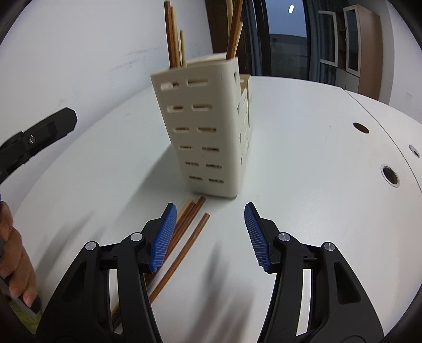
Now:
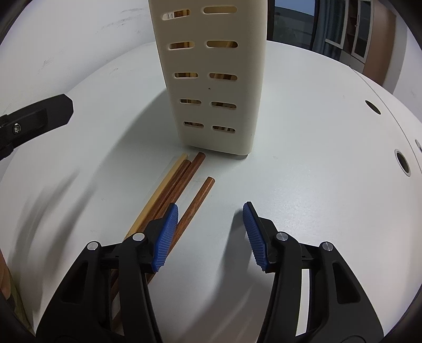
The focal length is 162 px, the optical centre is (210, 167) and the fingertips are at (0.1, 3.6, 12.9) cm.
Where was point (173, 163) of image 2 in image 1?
[183, 205]
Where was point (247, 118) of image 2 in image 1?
[231, 165]
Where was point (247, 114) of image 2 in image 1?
[230, 162]
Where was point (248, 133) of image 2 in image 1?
[234, 178]
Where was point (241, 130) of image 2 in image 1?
[228, 175]
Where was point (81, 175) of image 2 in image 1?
[98, 214]
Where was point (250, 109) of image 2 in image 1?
[232, 157]
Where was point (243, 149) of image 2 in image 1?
[232, 191]
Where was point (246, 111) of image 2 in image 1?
[229, 159]
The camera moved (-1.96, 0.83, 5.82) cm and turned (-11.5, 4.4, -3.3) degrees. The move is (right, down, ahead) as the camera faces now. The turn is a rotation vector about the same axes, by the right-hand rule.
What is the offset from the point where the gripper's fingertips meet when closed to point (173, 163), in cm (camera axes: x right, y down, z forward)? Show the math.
In image 1: (183, 205)
Lens distortion: small
Corrected for the turn = (183, 205) rotated by (11.5, -4.4, 3.3) degrees = (170, 170)
Parallax in y = 170 - 163 = 7 px, too small to triangulate
Estimated depth: about 16.2 cm
Right of the camera = (x - centre x) * depth / focal length = (173 - 210) * 16.2 / 162 = -3.7 cm
Down from the camera = (y - centre y) * depth / focal length = (163 - 167) * 16.2 / 162 = -0.4 cm
Offset = (right, down, depth) - fingertips = (-3.7, -0.4, 16.2) - (0.1, 3.6, 12.9) = (-3.8, -4.0, 3.3) cm
Would closing now pinch that exact spot? no
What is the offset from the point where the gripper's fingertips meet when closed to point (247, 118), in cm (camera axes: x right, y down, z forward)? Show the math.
In image 1: (231, 165)
Lens distortion: too large to triangulate
Estimated depth: about 12.1 cm
Right of the camera: about 2.9 cm
Down from the camera: about -3.9 cm
Offset = (right, down, depth) - fingertips = (2.9, -3.9, 12.1) - (0.1, 3.6, 12.9) = (2.8, -7.5, -0.8) cm
Would closing now pinch that exact spot? no
